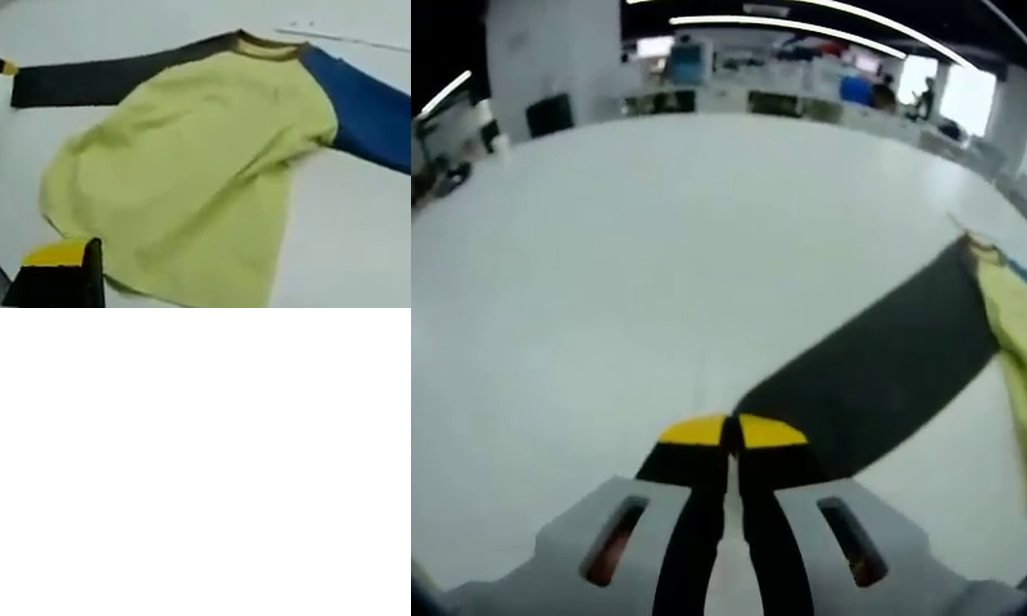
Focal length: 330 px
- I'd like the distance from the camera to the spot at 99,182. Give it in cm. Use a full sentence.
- The spot at 99,182 has a depth from the camera of 38.4 cm.
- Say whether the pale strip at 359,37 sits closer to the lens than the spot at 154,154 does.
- no
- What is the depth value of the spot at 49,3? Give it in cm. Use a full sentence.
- The camera's distance to the spot at 49,3 comes out to 111.6 cm.
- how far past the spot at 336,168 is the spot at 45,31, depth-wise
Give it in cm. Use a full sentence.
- The extra depth of the spot at 45,31 over the spot at 336,168 is 54.3 cm.
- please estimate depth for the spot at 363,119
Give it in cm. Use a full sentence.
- The camera is separated from the spot at 363,119 by 35.0 cm.
